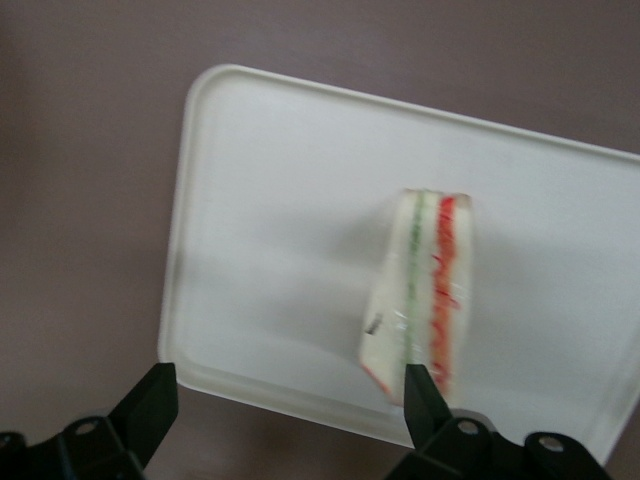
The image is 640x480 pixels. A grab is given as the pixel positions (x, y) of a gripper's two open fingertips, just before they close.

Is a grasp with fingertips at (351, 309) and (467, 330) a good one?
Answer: Yes

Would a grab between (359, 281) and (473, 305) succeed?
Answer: Yes

